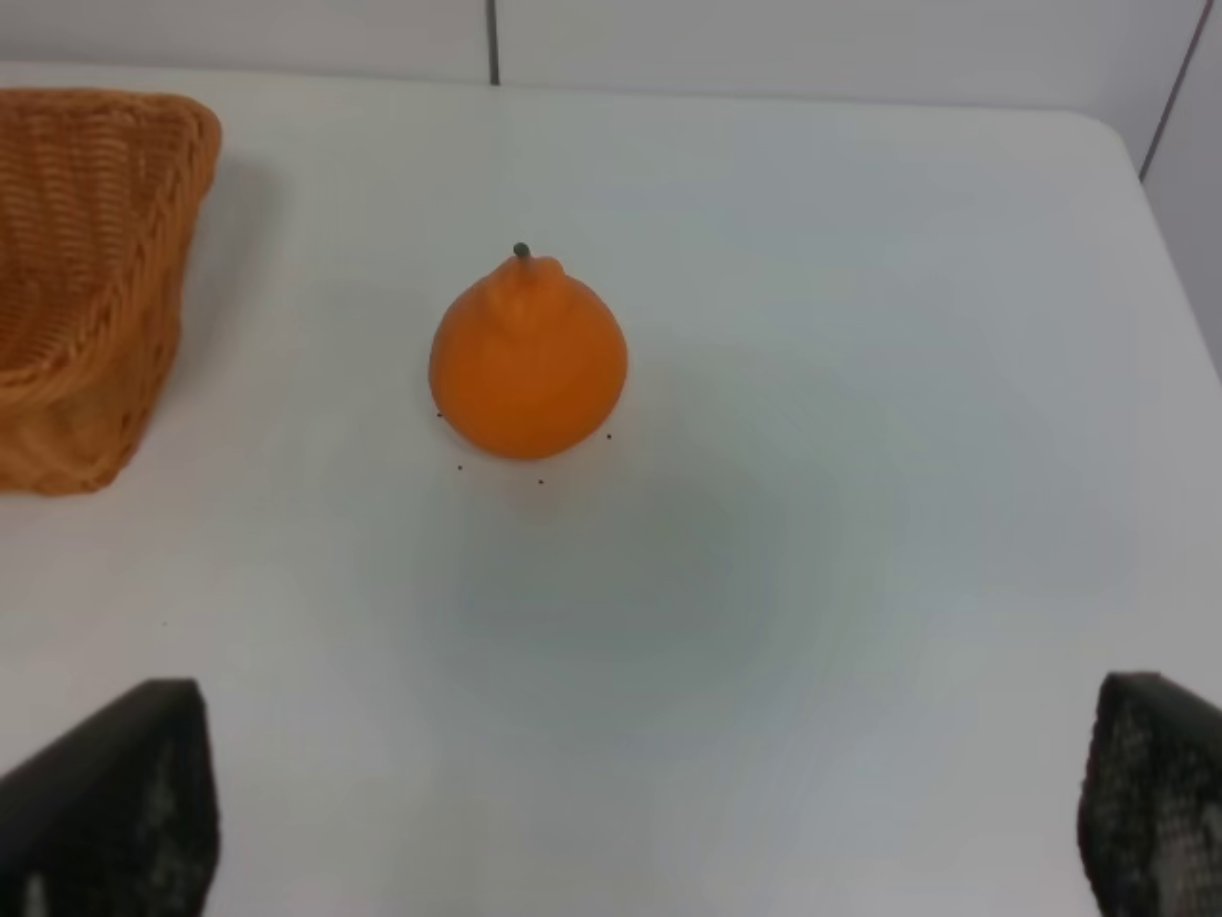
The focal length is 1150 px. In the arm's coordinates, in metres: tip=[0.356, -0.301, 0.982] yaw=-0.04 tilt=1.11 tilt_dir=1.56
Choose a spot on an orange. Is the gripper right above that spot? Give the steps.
Orange: pixel (527, 362)
Going straight down, the gripper lands: below the image
Gap right in the image ≈ -0.047 m
Gap up in the image ≈ 0.270 m
Image right, in the arm's axes = (cos(yaw), sin(yaw)) = (cos(-0.04), sin(-0.04)) = (0.999, -0.040)
Image up, in the arm's axes = (-sin(yaw), cos(yaw)) = (0.040, 0.999)
Move = gap right × image right + gap up × image up = -0.047 × (0.999, -0.040) + 0.270 × (0.040, 0.999) = (-0.036, 0.272) m
New position = tip + move = (0.356, -0.301) + (-0.036, 0.272) = (0.320, -0.029) m
Length of the move = √((-0.036)² + 0.272²) = 0.274 m
Lined up (within 0.02 m)? 0.274 ≥ 0.02, so no
